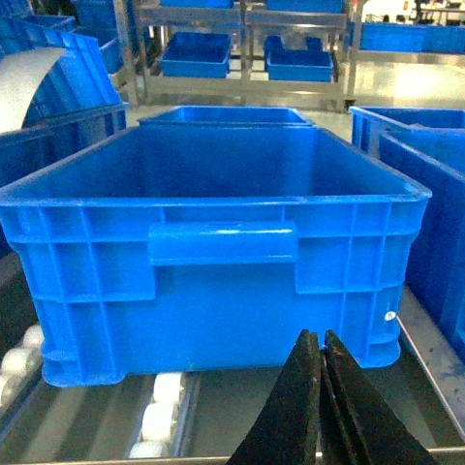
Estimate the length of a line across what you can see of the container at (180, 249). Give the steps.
Real size ≈ 29.1 cm
Edges: (22, 260), (415, 235)
Apparent size = √((415 − 22)² + (260 − 235)²) = 394 px
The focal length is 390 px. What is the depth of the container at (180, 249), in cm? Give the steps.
Depth = focal length × real size / apparent size = 390 × 29.1 / 394 = 28.8 cm
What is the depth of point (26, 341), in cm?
38.5
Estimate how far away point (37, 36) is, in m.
0.699
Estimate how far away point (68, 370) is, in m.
0.318
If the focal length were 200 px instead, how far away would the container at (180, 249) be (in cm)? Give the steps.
Depth = focal length × real size / apparent size = 200 × 29.1 / 394 = 14.8 cm
